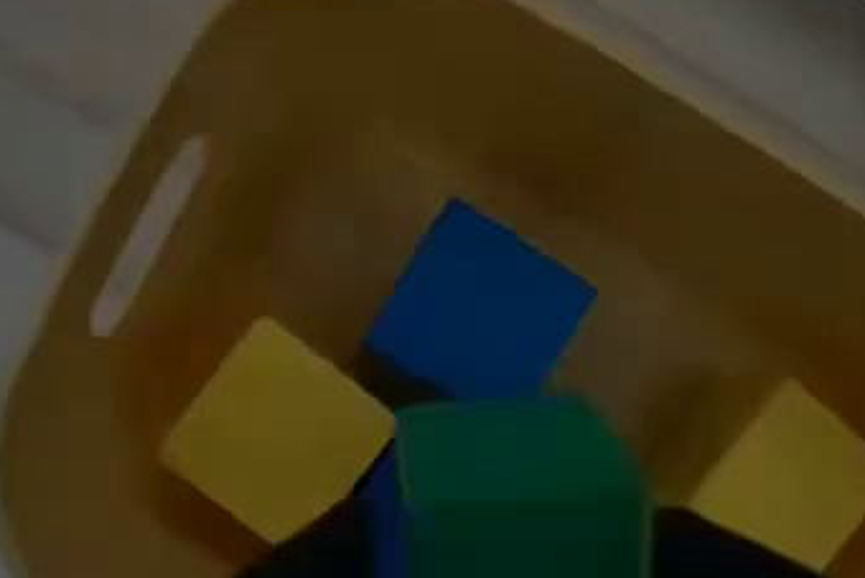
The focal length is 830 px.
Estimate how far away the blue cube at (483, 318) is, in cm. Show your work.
True size ≈ 3.0 cm
Edges: (405, 274), (556, 360)
Apparent size = √((556 − 405)² + (360 − 274)²) = 174 px
Depth = focal length × true size ÷ apparent size = 830 × 3.0 ÷ 174 = 14.3 cm
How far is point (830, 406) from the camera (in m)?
0.164
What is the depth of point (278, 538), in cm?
13.9
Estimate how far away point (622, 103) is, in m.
0.121
